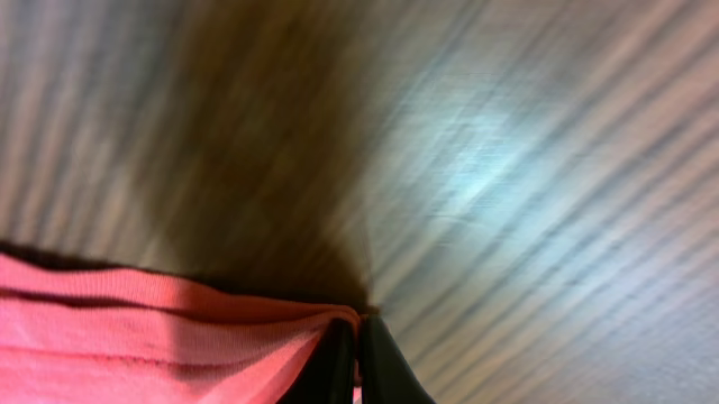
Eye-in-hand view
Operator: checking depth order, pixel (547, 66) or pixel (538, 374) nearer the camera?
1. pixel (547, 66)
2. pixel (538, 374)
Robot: 1. pixel (547, 66)
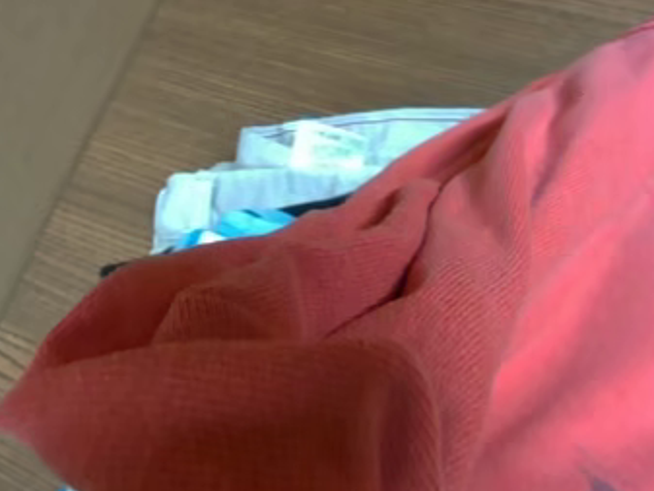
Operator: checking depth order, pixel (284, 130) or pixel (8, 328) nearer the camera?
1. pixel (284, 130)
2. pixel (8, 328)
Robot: 1. pixel (284, 130)
